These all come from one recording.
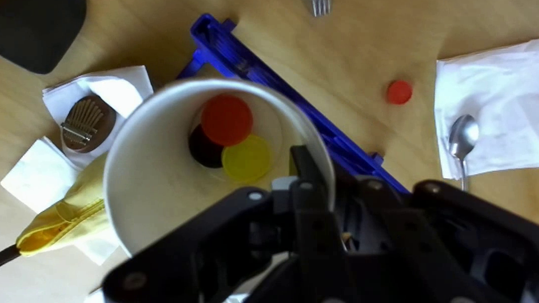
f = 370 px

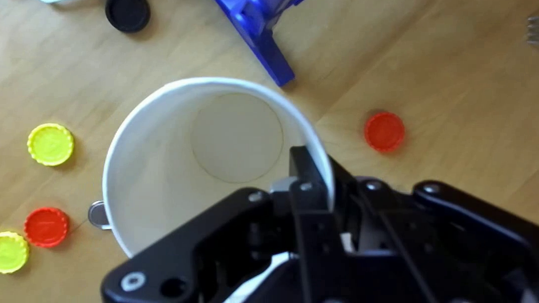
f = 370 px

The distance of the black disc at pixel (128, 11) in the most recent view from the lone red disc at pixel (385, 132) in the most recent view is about 8.7 inches.
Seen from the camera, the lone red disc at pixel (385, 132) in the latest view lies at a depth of 11.7 inches.
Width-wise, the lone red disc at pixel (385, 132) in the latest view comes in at 1.4 inches.
